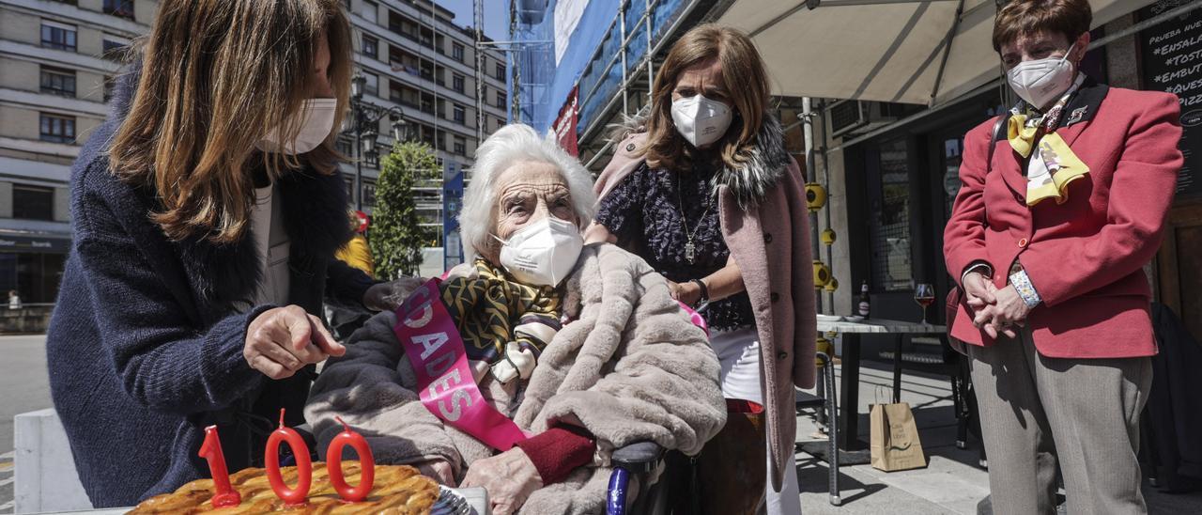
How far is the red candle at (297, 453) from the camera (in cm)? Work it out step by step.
Opposite edges: (282, 409), (295, 506)
Actual size ≈ 13.8 cm
Size in the image = sqrt((295 - 282)^2 + (506 - 409)^2) = 98 px
Focal length ≈ 670 px
Depth = focal length * actual size / size in the image = 670 * 13.8 / 98 = 94.3 cm
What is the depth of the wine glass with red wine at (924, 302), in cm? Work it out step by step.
Opposite edges: (924, 282), (924, 323)
Actual size ≈ 24.9 cm
Size in the image = 323 - 282 = 41 px
Depth = focal length * actual size / size in the image = 670 * 24.9 / 41 = 406.9 cm
